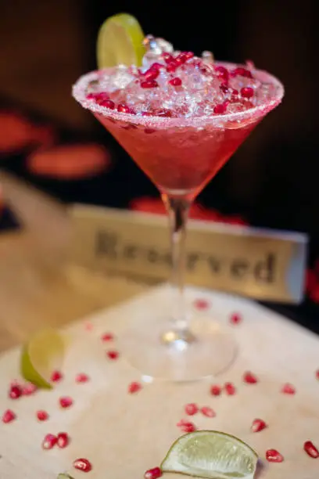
### Need the reserved sign at (x=203, y=257)'s length.
5.9 inches

### How far is the sugared rim at (x=180, y=121) from the lime slice on table at (x=42, y=358)?
6.5 inches

### Bigger object, the sugared rim at (x=180, y=121) or the martini glass at (x=179, y=185)? answer pls
the martini glass

### Give me the longest visible dimension of the cocktail glass stem at (x=177, y=269).
3.5 inches

### How long is the cocktail glass base at (x=178, y=348) please?
2.7 inches

